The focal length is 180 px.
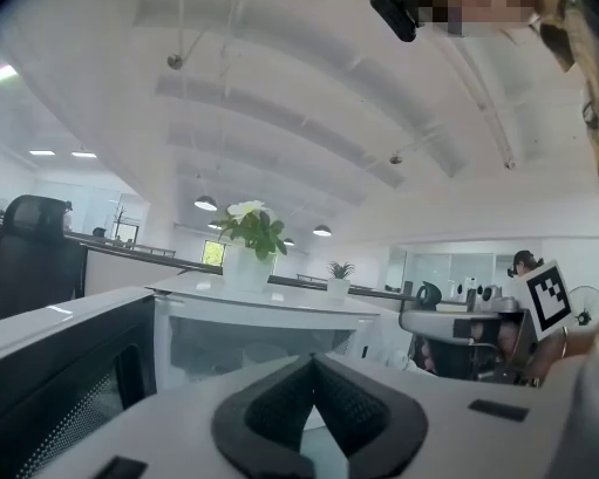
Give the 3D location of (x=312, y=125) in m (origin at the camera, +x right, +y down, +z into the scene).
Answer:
(0.209, -2.045, 2.944)

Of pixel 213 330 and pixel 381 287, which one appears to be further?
pixel 381 287

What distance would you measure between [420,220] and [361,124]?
247.6cm

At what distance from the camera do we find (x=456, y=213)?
2.962 m

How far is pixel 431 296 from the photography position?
1.063 metres

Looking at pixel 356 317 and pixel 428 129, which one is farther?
pixel 428 129

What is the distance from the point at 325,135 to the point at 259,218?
342.2 cm

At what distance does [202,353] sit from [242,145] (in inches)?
158.33

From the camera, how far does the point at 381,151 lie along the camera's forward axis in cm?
305.2

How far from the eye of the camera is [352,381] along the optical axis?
6.2 centimetres

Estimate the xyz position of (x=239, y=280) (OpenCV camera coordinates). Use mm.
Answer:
(-92, 61, 257)

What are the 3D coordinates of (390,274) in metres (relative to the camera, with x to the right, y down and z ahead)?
(2.712, 1.000, 4.777)

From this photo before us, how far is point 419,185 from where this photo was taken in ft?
11.159

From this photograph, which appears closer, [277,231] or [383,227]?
[277,231]

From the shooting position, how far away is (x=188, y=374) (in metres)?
0.260

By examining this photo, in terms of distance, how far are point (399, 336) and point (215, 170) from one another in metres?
4.881

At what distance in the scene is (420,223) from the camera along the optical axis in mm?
3606

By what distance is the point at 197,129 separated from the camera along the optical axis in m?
3.097

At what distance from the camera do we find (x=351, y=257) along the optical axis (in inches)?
204.54

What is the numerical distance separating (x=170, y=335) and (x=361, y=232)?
5.022 m

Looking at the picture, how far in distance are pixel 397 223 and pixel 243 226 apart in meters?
4.539

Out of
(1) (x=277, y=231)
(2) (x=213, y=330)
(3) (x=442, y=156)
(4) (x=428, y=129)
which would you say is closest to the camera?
(1) (x=277, y=231)

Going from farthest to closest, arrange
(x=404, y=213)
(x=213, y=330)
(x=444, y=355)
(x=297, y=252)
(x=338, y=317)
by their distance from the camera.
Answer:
(x=297, y=252) → (x=404, y=213) → (x=213, y=330) → (x=338, y=317) → (x=444, y=355)
